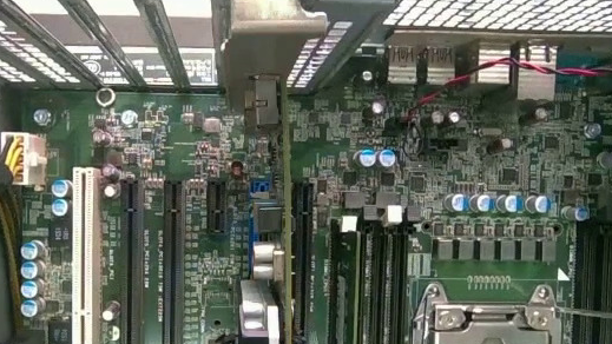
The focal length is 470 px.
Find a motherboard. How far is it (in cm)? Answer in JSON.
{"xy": [442, 213], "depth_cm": 22.8}
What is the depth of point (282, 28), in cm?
12.1
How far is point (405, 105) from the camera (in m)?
0.226
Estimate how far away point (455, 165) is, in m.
0.228
